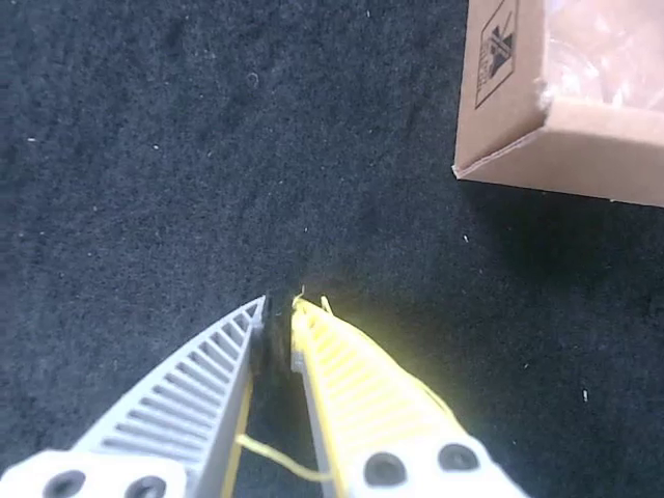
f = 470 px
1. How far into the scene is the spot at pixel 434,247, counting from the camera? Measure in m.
around 0.14 metres
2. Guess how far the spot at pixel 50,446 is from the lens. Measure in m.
around 0.13 metres
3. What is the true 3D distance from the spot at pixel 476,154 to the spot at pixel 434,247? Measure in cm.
around 3 centimetres
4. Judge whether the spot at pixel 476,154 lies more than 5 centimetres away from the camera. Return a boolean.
true
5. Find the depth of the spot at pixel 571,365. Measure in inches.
around 6 inches
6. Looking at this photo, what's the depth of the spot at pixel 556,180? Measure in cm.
around 13 centimetres
